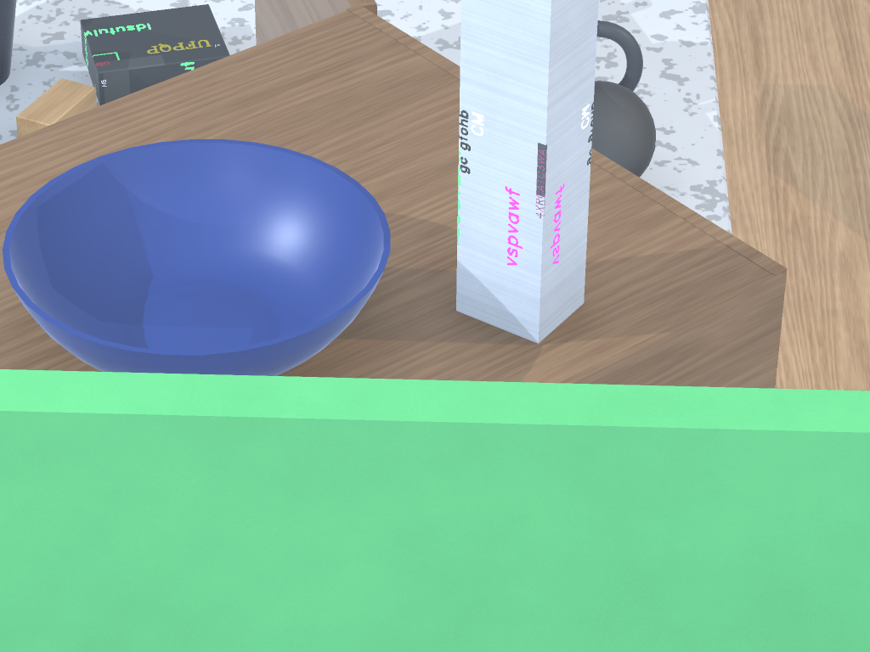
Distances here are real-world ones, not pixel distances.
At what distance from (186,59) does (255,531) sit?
939 millimetres

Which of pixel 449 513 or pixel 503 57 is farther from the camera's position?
pixel 503 57

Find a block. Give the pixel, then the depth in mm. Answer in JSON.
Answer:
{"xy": [56, 105], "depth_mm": 1703}

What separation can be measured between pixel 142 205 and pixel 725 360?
0.904 feet

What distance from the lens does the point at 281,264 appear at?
49.61 inches

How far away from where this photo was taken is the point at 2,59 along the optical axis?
1743mm

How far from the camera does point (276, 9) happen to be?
1.656m

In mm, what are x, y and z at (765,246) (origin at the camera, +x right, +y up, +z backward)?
(386, 93, -3262)

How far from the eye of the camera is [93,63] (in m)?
1.733

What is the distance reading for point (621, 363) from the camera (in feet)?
4.016

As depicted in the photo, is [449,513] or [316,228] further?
[316,228]

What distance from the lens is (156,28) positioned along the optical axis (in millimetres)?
1763

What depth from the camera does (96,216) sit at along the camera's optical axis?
49.46 inches

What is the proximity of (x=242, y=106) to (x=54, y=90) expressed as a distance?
0.355m

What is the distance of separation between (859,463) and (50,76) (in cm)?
104.7

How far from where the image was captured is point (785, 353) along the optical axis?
10.137ft

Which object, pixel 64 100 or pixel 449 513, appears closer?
pixel 449 513

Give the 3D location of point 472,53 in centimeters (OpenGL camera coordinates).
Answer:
(1.6, 11.4, -116.8)
